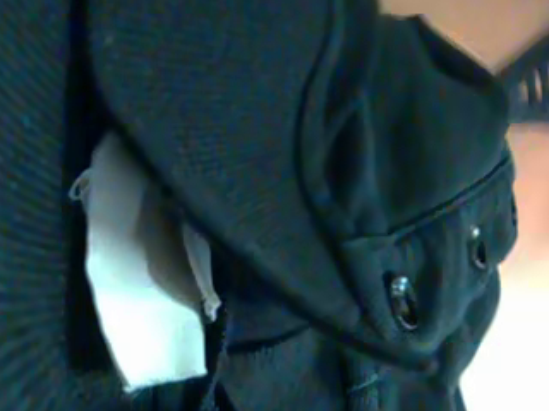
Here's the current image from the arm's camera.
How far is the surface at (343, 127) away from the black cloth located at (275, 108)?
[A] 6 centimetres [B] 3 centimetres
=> [B]
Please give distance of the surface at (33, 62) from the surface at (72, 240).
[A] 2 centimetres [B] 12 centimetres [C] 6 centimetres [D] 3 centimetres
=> [D]
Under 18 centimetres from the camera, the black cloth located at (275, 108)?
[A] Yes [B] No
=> [A]
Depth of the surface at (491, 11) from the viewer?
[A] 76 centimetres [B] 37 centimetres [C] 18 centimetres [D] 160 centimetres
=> [B]
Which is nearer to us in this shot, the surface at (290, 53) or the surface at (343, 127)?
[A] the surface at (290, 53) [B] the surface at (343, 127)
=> [A]
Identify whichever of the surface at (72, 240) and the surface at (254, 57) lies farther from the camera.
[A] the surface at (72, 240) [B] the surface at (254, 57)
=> [B]
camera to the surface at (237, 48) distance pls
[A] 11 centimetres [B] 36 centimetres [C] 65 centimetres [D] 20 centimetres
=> [A]
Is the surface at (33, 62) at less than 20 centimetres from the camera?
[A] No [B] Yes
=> [B]
